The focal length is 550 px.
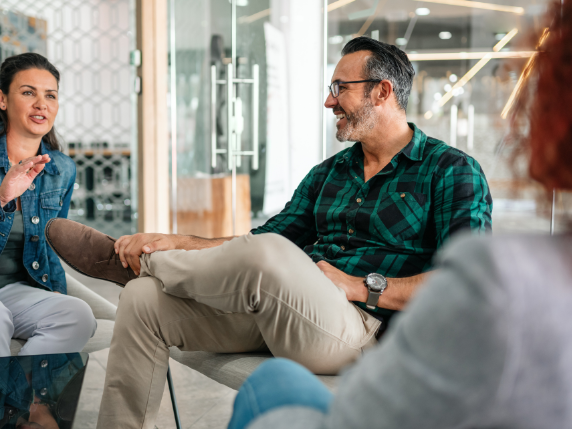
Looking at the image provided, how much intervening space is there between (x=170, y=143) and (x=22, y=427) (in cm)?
275

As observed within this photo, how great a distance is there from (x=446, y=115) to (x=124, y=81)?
2.37 meters

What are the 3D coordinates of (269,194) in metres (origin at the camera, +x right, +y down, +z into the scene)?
(-0.11, -0.13, 3.48)

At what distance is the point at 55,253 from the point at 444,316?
1498mm

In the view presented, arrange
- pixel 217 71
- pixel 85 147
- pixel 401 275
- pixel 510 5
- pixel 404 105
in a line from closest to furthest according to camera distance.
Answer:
pixel 401 275, pixel 404 105, pixel 510 5, pixel 217 71, pixel 85 147

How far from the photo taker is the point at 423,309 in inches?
16.7

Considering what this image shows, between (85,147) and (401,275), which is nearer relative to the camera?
(401,275)

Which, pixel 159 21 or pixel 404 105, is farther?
pixel 159 21

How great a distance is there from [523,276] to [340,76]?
4.69ft

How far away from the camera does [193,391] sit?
2.11 meters

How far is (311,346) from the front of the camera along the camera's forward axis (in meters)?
1.19

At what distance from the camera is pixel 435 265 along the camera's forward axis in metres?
1.44

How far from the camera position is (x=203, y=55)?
142 inches

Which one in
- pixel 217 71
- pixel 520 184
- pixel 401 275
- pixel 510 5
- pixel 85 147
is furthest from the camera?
pixel 85 147

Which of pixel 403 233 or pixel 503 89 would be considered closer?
pixel 403 233

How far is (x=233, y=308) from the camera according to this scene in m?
1.19

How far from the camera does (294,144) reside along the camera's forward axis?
3342 millimetres

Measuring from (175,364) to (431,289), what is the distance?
214 cm

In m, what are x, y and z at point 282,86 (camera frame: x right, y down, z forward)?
(-0.02, -0.79, 3.38)

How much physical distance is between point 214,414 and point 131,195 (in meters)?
2.74

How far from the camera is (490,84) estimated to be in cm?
329

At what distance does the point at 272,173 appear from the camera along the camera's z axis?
3466 millimetres

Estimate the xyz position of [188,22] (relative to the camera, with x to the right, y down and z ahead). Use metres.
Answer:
(-0.65, -1.27, 3.61)
